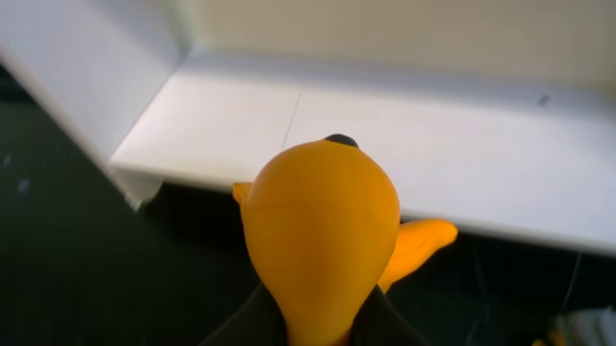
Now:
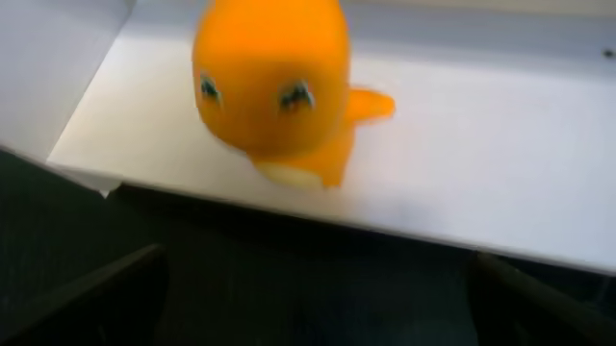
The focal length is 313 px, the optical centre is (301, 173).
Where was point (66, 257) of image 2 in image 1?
[95, 261]
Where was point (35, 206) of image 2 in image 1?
[67, 216]
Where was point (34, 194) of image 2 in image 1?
[67, 206]
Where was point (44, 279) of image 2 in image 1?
[71, 281]
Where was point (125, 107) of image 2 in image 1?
[179, 124]
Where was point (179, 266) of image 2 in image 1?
[205, 270]
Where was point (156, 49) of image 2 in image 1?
[205, 86]
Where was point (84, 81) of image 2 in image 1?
[145, 104]
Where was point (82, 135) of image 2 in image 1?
[141, 143]
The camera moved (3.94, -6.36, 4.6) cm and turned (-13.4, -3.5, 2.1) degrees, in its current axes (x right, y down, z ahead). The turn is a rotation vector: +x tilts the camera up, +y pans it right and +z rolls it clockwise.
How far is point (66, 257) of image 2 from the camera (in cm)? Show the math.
Match in image 1: (95, 261)
Lens distortion: small
With the camera's turn undone = (95, 261) rotated by (13.4, 3.5, -2.1) degrees = (130, 190)
Disparity in y = 190 − 257 = -67 px
Pixels from centre = 190 − 173 = 17 px
Depth = (focal length × move down − pixels from centre × move ahead) ÷ disparity = (313 × (-6.36) − 17 × 4.6) ÷ (-67) = (-1990.68 − 78.2) ÷ (-67) = -2068.88 ÷ (-67) = 30.9 cm
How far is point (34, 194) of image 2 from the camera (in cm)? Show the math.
Match in image 1: (67, 206)
Lens distortion: small
With the camera's turn undone = (67, 206) rotated by (13.4, 3.5, -2.1) degrees = (96, 141)
Disparity in x = 96 − 34 = 62 px
Pixels from centre = 96 − 301 = -205 px
Depth = (focal length × move right − pixels from centre × move ahead) ÷ disparity = (313 × 3.94 − (-205) × 4.6) ÷ 62 = (1233.22 − (-943)) ÷ 62 = 2176.22 ÷ 62 = 35.1 cm
